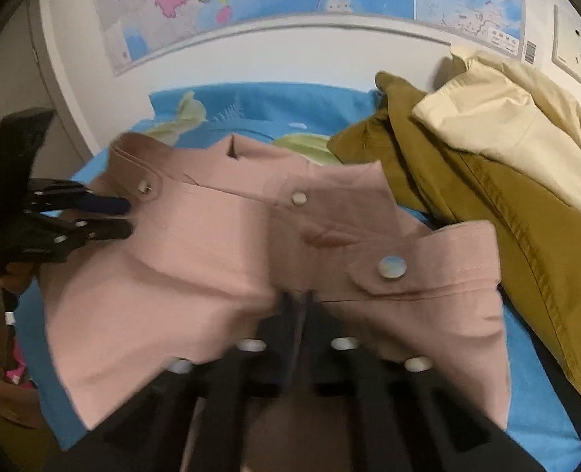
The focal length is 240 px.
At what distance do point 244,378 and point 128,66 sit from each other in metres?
0.760

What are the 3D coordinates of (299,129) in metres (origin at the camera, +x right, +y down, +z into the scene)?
(0.011, -0.140, 0.294)

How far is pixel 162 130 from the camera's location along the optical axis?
1.225ft

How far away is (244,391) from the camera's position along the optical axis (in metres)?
0.059

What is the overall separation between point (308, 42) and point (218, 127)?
184 mm

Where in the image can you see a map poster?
[255, 4]

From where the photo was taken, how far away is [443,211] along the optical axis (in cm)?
14.4

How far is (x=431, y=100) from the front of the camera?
12.6 cm

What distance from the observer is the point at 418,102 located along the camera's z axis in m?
0.145

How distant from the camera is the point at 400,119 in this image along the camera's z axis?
0.155m

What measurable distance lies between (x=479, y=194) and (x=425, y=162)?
4.7 centimetres

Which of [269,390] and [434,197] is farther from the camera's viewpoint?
[434,197]

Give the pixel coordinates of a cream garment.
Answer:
[500,117]

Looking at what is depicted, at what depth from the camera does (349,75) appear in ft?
0.843

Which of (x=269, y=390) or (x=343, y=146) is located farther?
(x=343, y=146)

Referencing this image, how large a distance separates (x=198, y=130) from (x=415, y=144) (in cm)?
32.2

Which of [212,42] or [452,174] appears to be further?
[212,42]

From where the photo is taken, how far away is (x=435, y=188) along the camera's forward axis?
0.484ft

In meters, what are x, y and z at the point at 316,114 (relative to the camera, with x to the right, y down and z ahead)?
(0.034, -0.165, 0.297)

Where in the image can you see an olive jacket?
(507, 229)
